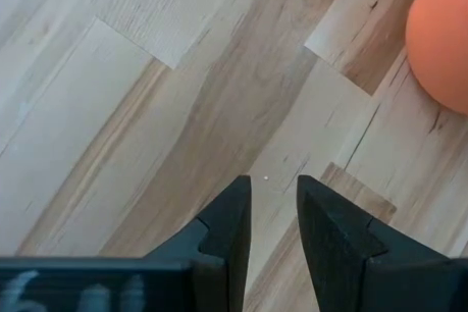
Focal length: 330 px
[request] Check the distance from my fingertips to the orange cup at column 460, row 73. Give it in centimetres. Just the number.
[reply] 9.0
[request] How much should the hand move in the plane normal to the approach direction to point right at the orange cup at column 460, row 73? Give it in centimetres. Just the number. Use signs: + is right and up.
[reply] [7.5, 3.3]
